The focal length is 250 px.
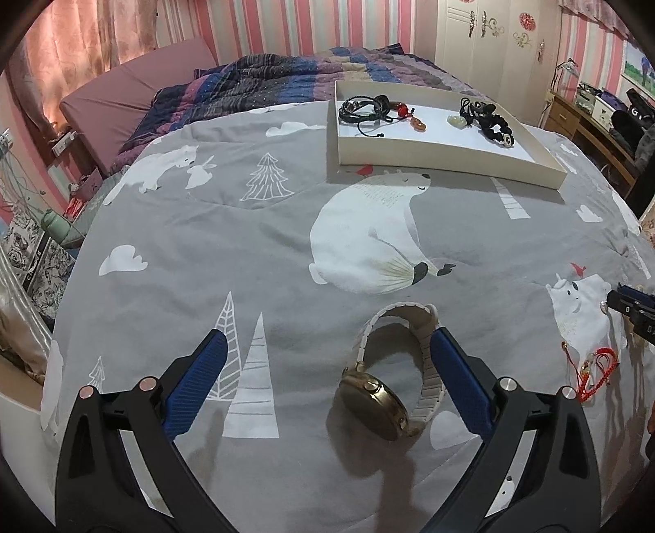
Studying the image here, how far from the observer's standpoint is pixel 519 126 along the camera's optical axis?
298 mm

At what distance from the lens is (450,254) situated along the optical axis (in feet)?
0.605

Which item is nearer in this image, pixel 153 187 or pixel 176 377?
pixel 176 377

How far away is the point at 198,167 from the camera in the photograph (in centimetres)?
27.1

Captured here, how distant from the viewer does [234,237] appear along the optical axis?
0.659 ft

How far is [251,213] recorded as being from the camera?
0.217 m

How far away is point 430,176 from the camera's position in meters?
0.242

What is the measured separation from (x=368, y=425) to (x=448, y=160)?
256 millimetres

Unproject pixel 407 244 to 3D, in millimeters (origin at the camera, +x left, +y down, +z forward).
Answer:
(-63, -13, 191)

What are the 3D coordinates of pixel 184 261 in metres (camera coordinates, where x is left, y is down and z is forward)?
(0.119, 0.000, 0.188)

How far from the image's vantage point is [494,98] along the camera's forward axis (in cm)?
179.1

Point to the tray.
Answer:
(450, 160)

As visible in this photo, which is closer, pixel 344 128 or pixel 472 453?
pixel 472 453

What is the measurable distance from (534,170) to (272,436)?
0.379 metres

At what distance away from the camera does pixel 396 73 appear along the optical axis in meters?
1.208

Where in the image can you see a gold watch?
(385, 381)

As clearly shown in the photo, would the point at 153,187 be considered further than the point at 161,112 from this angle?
No

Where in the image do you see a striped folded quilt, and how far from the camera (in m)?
(286,82), 1.151 m

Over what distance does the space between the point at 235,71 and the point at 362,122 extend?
5.240 feet

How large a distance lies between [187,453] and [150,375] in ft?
0.199
